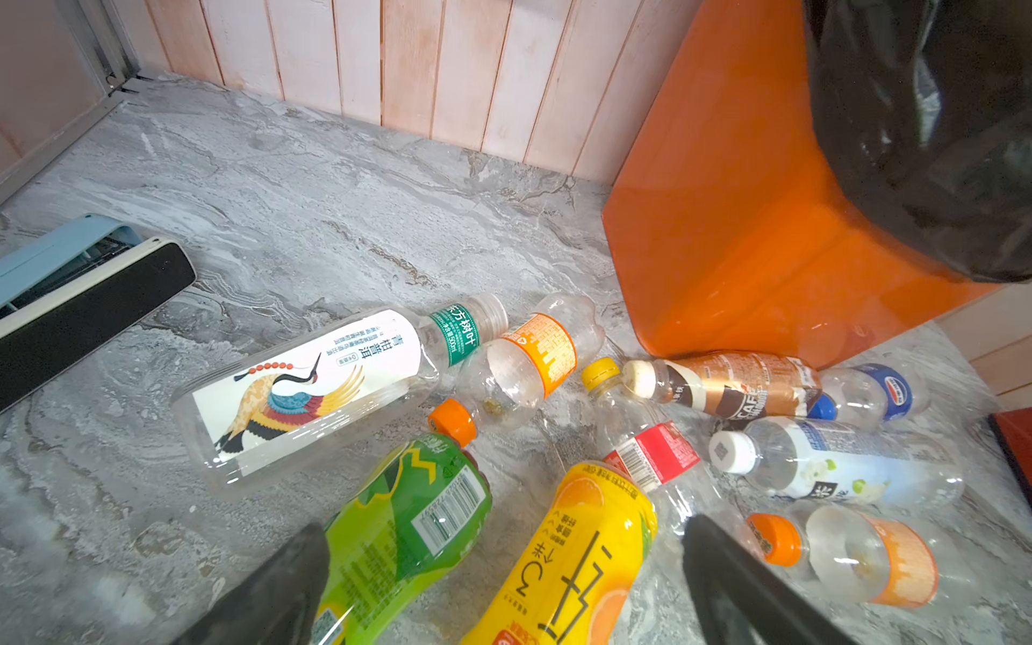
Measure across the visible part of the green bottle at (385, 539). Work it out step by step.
Physical size: about 5.4 cm
Edges: (350, 501), (428, 586)
Apparent size = sqrt((428 - 350)^2 + (586 - 501)^2) = 115 px
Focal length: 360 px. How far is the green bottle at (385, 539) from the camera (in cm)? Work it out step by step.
Depth = focal length * physical size / apparent size = 360 * 5.4 / 115 = 16.9 cm
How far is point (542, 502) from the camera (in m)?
0.26
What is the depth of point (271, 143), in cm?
38.7
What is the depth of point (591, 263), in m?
0.42
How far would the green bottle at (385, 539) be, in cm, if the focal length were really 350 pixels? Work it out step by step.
Depth = focal length * physical size / apparent size = 350 * 5.4 / 115 = 16.4 cm
